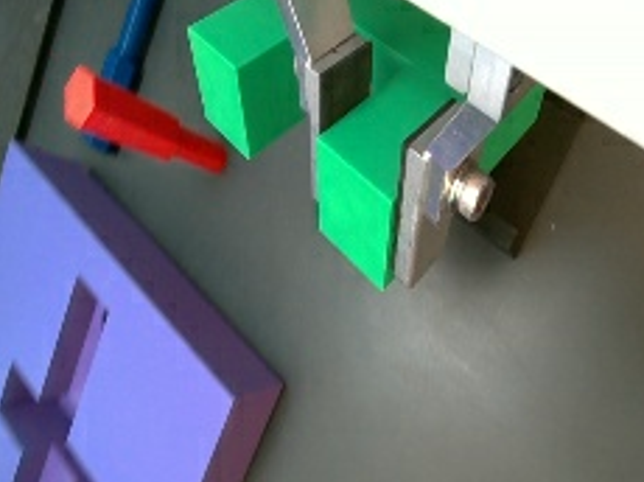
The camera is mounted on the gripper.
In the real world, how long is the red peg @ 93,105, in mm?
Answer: about 96 mm
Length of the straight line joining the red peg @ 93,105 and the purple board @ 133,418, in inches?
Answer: about 5.2 in
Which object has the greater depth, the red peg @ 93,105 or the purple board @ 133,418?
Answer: the purple board
